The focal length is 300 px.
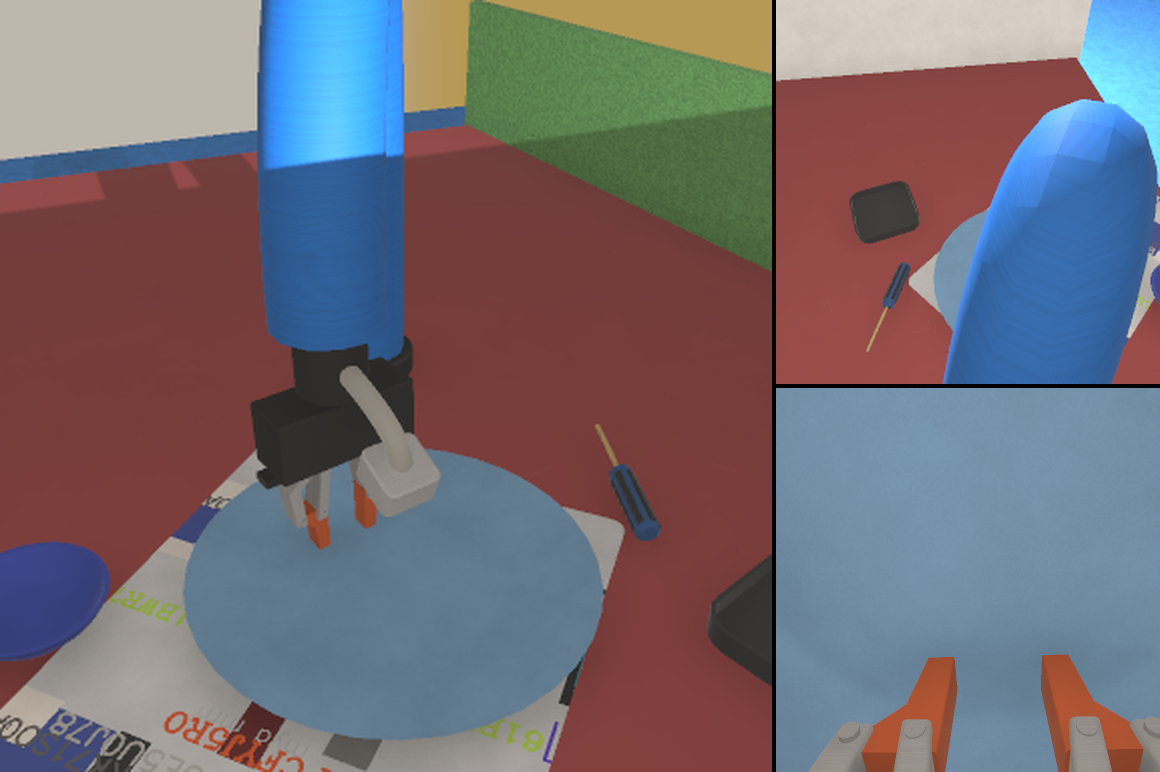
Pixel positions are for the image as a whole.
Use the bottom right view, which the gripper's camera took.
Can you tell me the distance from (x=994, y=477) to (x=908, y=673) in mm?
74

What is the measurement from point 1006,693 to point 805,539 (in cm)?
8.5

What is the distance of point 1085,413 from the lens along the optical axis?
7.4 cm

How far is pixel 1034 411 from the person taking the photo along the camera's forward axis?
75 mm

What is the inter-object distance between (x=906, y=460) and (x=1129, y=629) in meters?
0.086

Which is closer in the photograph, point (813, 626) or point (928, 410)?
point (928, 410)

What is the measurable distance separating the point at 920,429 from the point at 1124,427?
0.053m

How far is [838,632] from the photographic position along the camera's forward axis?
10.6cm

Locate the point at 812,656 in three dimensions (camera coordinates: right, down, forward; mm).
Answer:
(-56, 28, 111)

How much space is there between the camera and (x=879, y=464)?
84 mm

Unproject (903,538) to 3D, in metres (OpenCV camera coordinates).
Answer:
(-0.019, -0.012, 0.091)

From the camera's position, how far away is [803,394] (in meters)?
0.080

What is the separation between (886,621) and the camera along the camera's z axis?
0.337 ft

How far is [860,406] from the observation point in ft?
0.259

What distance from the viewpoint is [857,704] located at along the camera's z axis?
0.116 m
